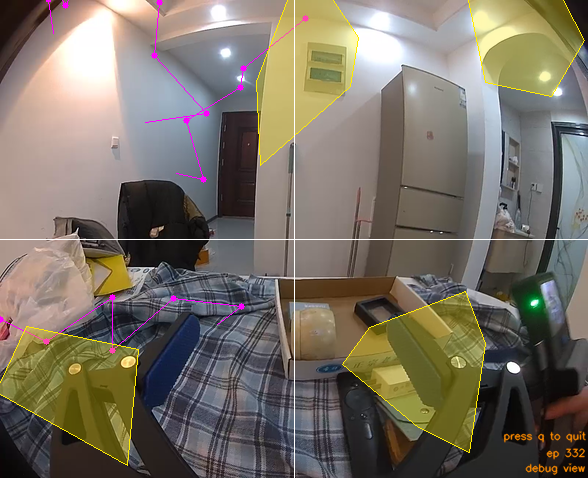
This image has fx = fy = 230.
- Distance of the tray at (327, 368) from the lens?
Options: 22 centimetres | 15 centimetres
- 22 centimetres
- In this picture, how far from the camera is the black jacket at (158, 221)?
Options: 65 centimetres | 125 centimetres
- 125 centimetres
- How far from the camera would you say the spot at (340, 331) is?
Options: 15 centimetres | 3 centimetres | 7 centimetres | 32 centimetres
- 32 centimetres
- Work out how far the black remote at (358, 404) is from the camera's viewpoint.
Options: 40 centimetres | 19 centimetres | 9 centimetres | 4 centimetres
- 19 centimetres
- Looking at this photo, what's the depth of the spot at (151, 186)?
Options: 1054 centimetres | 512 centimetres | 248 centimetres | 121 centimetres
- 121 centimetres
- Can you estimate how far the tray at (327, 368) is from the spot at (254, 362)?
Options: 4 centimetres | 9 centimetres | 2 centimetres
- 9 centimetres
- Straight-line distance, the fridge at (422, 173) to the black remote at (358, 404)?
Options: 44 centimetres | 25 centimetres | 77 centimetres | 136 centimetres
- 136 centimetres
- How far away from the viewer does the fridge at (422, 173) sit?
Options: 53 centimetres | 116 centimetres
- 116 centimetres
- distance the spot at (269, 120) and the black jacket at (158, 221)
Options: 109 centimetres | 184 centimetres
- 109 centimetres
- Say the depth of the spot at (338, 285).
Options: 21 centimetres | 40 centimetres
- 40 centimetres
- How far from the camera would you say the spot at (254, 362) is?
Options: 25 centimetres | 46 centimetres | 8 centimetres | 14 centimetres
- 25 centimetres
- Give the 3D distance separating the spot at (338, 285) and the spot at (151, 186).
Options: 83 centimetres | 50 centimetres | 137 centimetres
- 137 centimetres
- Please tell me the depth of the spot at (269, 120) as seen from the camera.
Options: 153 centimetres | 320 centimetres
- 153 centimetres
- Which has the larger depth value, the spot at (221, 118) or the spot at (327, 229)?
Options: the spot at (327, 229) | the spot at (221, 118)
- the spot at (221, 118)
